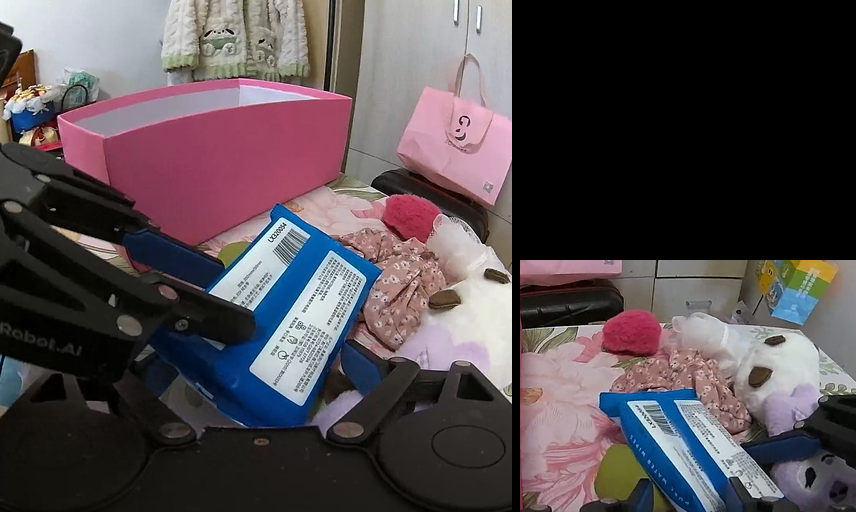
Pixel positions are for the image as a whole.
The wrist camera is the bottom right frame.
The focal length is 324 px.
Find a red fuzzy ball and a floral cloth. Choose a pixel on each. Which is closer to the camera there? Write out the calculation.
Red fuzzy ball: pixel (631, 333), depth ≈ 31.5 cm
Floral cloth: pixel (703, 377), depth ≈ 25.0 cm
Depths: 25.0 < 31.5
Closer: floral cloth
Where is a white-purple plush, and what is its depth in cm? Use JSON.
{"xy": [781, 373], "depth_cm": 23.8}
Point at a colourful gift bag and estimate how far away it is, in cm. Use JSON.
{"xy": [799, 273], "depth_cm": 69.9}
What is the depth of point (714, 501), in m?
0.153
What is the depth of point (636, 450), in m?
0.176
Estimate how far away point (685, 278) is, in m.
1.057
